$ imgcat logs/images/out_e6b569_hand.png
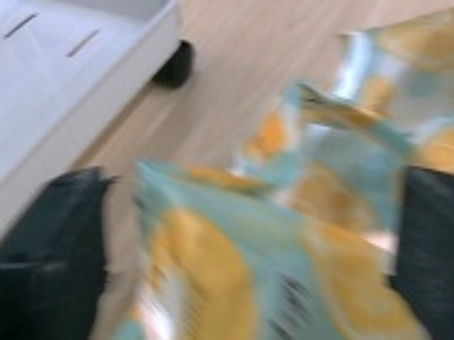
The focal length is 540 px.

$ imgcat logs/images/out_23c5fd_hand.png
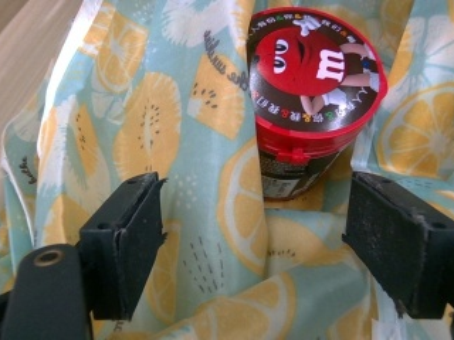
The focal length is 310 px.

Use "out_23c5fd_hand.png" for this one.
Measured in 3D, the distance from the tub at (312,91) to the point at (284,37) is 2.7 cm.
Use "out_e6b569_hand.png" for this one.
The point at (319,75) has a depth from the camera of 39.1 cm.
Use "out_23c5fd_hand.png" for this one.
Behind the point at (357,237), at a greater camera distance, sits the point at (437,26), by 3.5 cm.
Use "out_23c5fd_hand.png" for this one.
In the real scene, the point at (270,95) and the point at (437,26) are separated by 8.3 cm, point to point.
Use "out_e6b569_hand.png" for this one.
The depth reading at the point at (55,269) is 6.9 cm.
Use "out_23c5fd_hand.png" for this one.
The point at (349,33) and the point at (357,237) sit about 8.3 cm from each other.
